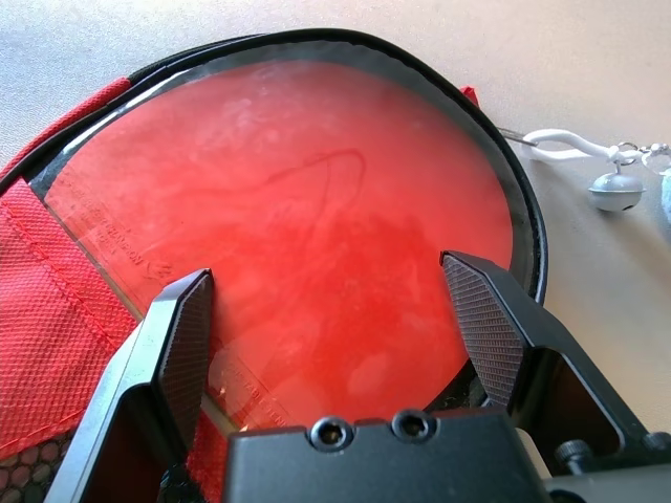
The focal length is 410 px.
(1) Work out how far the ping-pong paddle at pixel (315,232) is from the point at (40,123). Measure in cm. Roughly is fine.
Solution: ~12 cm
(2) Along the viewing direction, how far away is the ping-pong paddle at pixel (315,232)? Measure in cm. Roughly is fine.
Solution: ~14 cm
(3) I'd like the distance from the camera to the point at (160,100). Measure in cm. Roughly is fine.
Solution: ~15 cm
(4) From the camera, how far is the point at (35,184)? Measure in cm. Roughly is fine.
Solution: ~13 cm
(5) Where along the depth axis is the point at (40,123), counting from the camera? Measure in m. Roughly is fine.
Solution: ~0.16 m
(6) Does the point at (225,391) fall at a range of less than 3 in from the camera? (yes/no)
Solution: No
